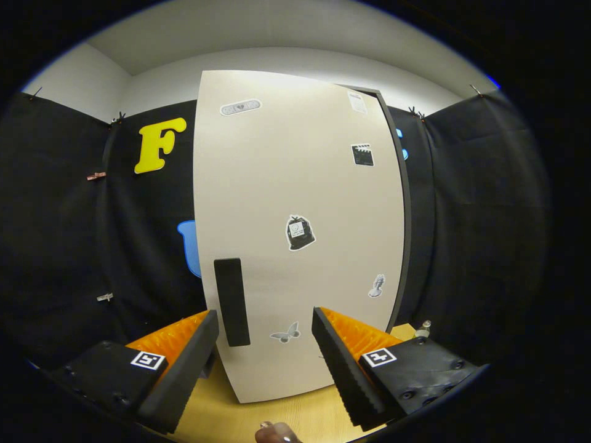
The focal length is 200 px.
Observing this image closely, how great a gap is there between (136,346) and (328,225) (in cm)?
27.3

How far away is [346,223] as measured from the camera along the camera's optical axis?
11.89 inches

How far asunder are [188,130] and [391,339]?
105.8 cm

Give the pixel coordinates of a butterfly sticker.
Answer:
(286, 336)

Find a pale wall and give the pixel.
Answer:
[160, 80]

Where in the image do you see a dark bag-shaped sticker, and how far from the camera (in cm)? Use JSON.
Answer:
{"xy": [299, 232], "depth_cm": 27.3}

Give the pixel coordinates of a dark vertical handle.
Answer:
(231, 301)

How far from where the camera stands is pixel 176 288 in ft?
2.554

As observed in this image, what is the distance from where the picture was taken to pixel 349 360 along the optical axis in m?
0.077

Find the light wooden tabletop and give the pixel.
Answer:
(290,413)

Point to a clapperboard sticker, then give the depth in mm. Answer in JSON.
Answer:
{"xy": [362, 154], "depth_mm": 316}

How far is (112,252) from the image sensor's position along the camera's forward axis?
0.675m

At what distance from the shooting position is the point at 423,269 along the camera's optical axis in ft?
3.309

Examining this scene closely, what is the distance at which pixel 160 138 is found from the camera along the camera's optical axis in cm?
74.7

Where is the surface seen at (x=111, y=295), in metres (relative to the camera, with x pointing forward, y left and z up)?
(0.626, 0.910, -0.429)

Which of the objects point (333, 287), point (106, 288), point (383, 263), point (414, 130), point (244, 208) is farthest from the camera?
point (414, 130)

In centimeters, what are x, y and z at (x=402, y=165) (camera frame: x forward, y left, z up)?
(34.7, -21.5, 12.6)

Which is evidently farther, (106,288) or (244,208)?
(106,288)

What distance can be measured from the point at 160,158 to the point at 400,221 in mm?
980

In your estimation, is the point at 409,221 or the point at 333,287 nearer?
the point at 333,287

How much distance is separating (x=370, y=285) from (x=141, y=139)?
115.8 cm

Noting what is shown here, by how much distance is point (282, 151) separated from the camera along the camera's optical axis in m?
0.264

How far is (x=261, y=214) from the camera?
0.831 feet
